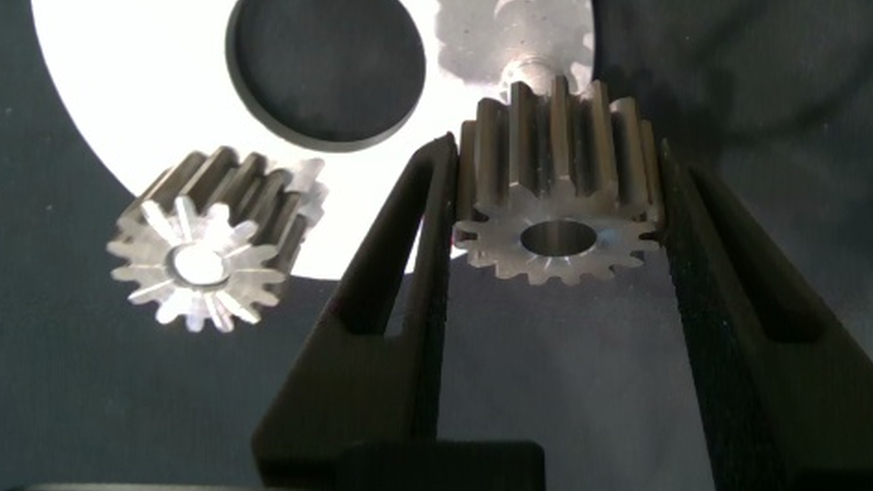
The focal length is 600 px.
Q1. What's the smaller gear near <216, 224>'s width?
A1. 40 mm

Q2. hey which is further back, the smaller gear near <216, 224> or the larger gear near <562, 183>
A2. the smaller gear

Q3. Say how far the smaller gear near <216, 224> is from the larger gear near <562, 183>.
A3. 86 mm

